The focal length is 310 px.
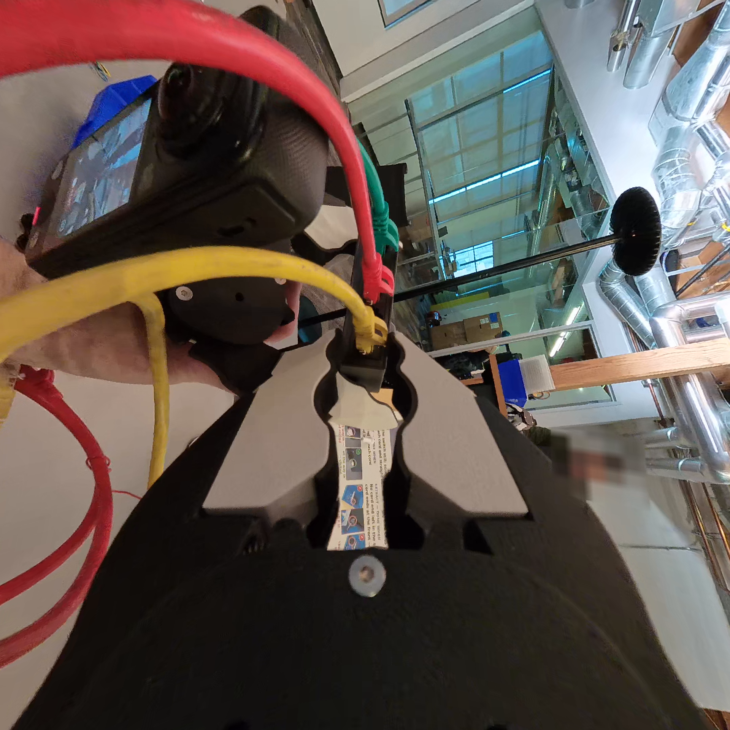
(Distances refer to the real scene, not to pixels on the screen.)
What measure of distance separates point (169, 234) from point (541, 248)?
6.003 meters

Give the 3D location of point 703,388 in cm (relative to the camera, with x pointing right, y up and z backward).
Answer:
(246.1, -17.3, -222.9)

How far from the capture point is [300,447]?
0.252 feet

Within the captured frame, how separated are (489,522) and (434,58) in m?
5.611

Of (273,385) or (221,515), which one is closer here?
(221,515)

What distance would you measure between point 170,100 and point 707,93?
3.489 m

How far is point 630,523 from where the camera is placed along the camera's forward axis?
11.322 feet

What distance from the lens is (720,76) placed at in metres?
1.912

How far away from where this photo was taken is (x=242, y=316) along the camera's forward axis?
0.433 feet

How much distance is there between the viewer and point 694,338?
245.3 centimetres

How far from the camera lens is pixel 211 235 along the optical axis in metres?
0.076

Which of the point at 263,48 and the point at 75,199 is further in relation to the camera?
the point at 75,199

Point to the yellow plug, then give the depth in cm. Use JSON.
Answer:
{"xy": [369, 329], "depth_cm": 13.2}

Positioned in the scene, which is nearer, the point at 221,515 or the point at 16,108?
the point at 221,515

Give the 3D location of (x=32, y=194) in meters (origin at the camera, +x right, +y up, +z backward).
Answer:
(-0.343, 0.175, -0.316)

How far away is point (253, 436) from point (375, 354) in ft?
0.282

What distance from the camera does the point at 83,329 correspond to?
0.139 m

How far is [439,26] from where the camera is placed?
12.450 feet
